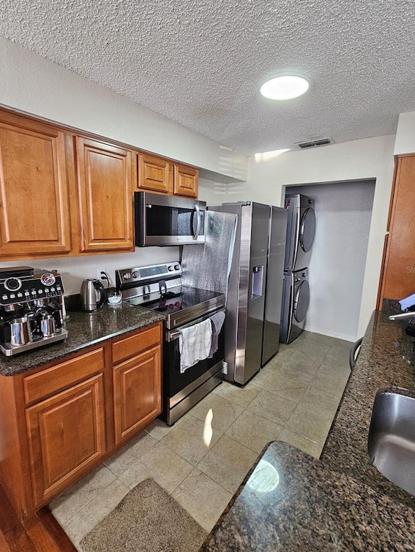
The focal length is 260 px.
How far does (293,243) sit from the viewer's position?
3330mm

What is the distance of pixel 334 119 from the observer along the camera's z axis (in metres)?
2.19

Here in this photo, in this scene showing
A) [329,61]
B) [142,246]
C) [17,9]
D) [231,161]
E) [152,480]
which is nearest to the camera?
[17,9]

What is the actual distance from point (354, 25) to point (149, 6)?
0.92 metres

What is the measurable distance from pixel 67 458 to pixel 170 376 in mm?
782

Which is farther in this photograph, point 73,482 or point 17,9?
point 73,482

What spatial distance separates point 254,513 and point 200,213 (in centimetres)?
223

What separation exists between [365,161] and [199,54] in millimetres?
2095

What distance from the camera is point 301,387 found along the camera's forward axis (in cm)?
267

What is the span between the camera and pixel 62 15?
3.80ft

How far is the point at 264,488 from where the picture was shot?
0.59m

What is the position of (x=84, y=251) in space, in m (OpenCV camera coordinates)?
(-0.84, -0.17, 1.82)

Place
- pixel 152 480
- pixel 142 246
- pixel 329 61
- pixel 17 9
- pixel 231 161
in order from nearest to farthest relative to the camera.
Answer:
pixel 17 9, pixel 329 61, pixel 152 480, pixel 142 246, pixel 231 161

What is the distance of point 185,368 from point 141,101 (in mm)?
2068

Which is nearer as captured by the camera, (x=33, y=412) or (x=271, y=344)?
(x=33, y=412)

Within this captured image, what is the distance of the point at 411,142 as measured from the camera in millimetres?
2028

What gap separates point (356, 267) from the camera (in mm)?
3548

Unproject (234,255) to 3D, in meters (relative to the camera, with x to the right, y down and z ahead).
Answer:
(0.25, -0.19, 2.43)

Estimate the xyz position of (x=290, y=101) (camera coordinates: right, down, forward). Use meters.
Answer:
(0.61, -1.27, 1.90)

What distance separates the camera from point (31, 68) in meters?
1.42

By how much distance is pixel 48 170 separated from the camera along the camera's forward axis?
1.58 meters

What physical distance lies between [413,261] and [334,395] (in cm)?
141
